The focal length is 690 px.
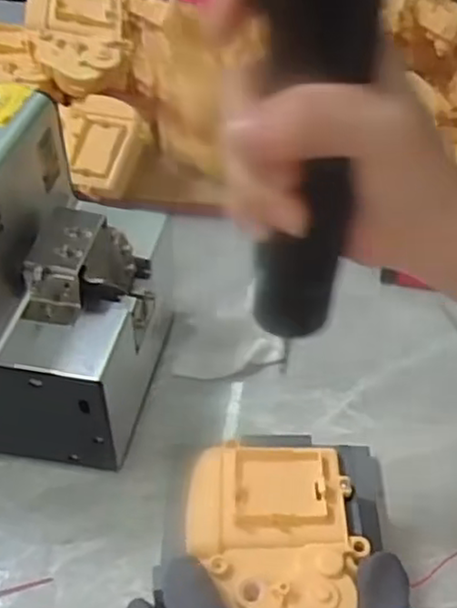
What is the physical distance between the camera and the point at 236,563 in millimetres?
280

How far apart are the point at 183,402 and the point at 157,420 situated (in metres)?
0.018

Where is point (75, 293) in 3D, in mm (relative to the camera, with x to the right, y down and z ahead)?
(-73, -5, 338)

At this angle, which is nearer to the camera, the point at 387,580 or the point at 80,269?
the point at 387,580

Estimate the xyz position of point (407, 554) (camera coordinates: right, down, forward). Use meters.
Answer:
(0.091, 0.128, 0.340)

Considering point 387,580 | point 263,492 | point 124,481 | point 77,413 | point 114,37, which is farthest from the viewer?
point 114,37

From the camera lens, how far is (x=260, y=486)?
301 millimetres

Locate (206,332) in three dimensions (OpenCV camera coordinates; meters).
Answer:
(-0.013, 0.018, 0.436)

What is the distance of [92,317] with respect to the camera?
34.1 centimetres

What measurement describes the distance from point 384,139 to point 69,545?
25.2 centimetres

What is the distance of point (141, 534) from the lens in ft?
1.140

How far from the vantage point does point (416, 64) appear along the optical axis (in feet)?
1.974

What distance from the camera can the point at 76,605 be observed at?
1.063 feet

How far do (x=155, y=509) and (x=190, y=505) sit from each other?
0.195 ft

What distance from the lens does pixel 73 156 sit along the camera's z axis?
0.500 metres

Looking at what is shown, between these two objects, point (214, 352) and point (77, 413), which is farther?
point (214, 352)

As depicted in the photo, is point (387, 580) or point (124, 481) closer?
point (387, 580)

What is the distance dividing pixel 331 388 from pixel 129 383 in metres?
0.120

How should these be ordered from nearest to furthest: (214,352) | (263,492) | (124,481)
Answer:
(263,492)
(124,481)
(214,352)

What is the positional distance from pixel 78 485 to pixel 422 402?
0.657ft

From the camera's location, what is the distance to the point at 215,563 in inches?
11.04

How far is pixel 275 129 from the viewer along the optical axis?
0.689 feet

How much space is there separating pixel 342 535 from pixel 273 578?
35mm
